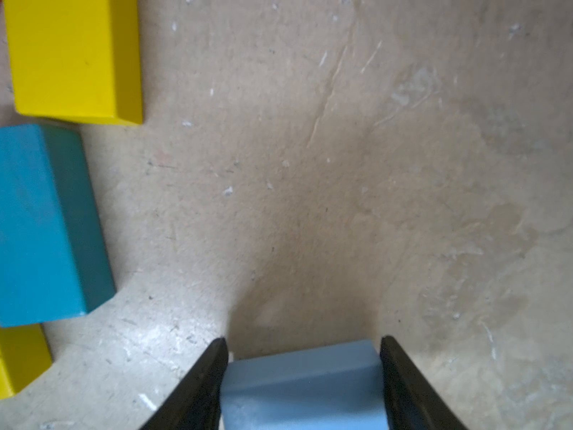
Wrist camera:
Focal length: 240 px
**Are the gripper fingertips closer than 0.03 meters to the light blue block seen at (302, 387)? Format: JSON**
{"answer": true}

